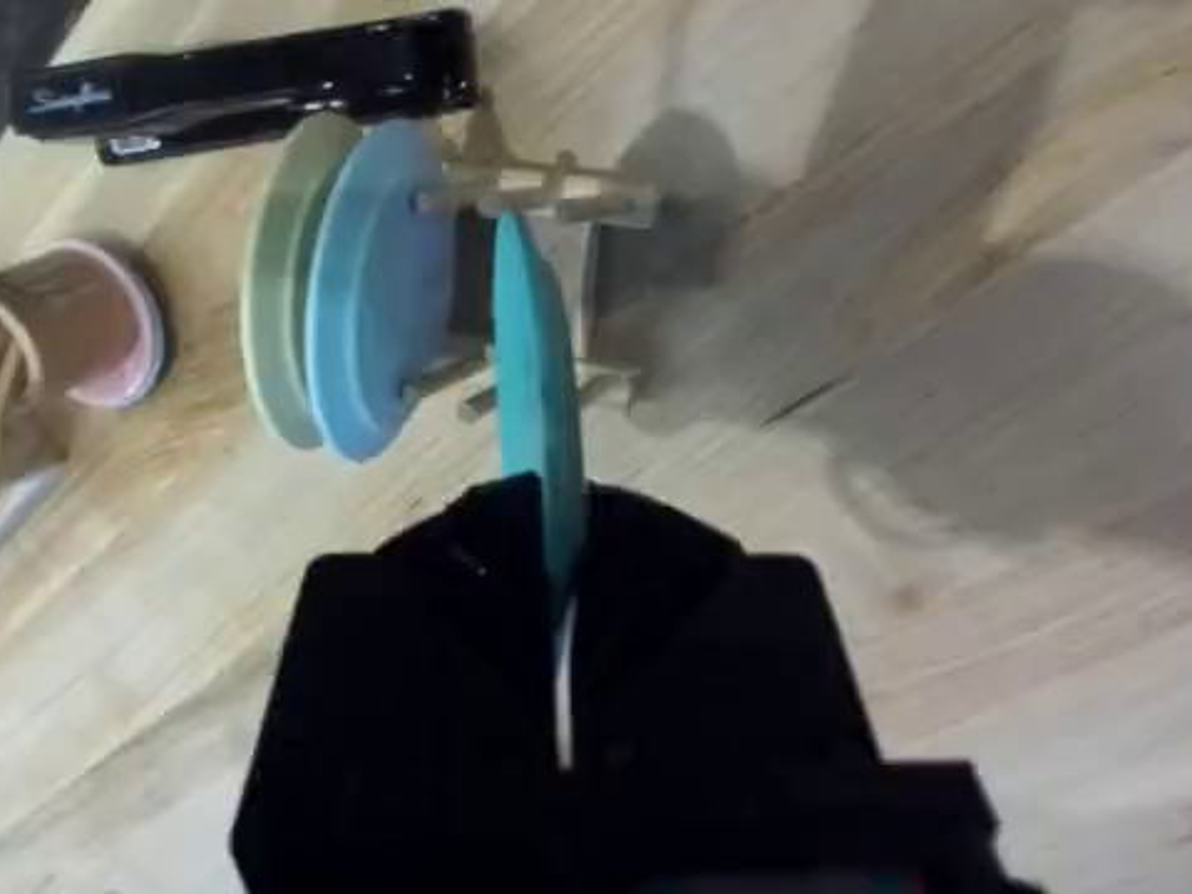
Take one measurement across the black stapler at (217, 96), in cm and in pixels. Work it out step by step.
Actual span ≈ 18.0 cm
Opposite edges: (14, 125), (476, 60)
Apparent span = √((476 - 14)² + (125 - 60)²) = 467 px
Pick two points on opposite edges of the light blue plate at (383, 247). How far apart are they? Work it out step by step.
Actual span ≈ 10.6 cm
Opposite edges: (370, 459), (389, 121)
Apparent span = √((389 - 370)² + (459 - 121)²) = 339 px
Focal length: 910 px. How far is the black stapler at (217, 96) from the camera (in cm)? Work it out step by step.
Distance from the camera = focal length · actual span / apparent span = 910 · 18.0 / 467 = 35.1 cm
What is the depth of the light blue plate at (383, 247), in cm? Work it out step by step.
Distance from the camera = focal length · actual span / apparent span = 910 · 10.6 / 339 = 28.5 cm
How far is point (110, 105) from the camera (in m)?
0.336
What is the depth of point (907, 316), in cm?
31.3
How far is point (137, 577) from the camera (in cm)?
48.9
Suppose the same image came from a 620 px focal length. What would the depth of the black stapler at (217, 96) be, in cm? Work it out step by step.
Distance from the camera = focal length · actual span / apparent span = 620 · 18.0 / 467 = 23.9 cm
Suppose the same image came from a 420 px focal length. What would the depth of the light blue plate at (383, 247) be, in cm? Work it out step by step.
Distance from the camera = focal length · actual span / apparent span = 420 · 10.6 / 339 = 13.1 cm
